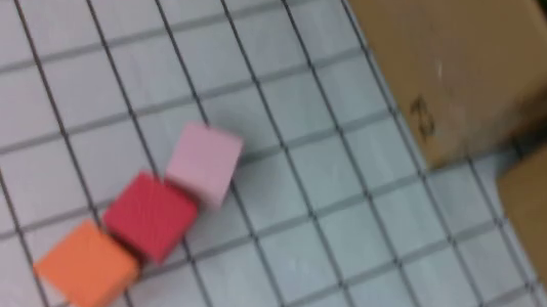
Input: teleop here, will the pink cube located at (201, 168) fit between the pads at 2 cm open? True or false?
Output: False
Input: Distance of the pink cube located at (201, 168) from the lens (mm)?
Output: 338
